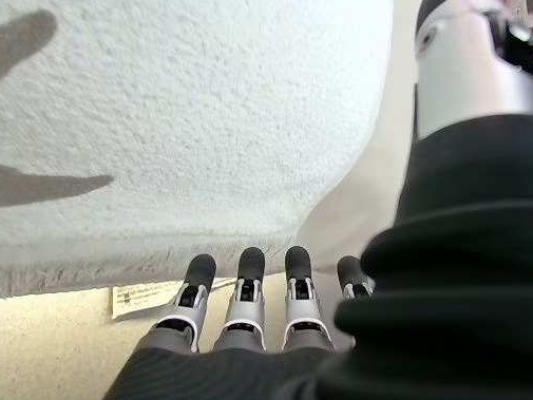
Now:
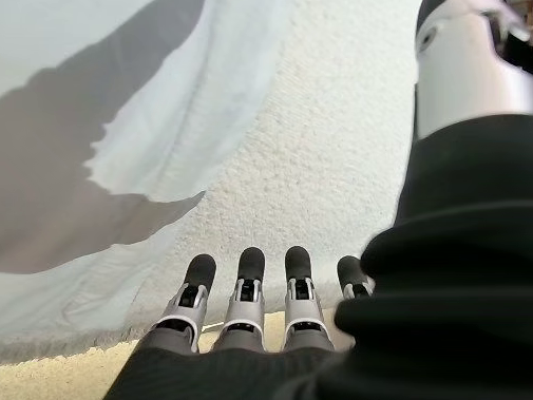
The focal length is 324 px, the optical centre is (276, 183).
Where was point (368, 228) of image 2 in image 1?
[263, 145]
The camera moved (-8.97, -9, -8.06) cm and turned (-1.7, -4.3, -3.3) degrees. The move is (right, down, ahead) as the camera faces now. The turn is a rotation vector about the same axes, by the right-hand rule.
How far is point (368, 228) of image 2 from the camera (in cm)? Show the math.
Same point in image 1: (263, 145)
Lens distortion: small
Corrected for the turn = (263, 145) rotated by (1.7, 4.3, 3.3) degrees = (290, 135)
Shift in y = 135 - 228 = -93 px
Pixels from centre = 135 - 183 = -48 px
Depth = (focal length * move down - pixels from centre * move ahead) / shift = (324 * (-9) - (-48) * (-8.06)) / (-93) = (-2916 - 386.88) / (-93) = -3302.88 / (-93) = 35.5 cm
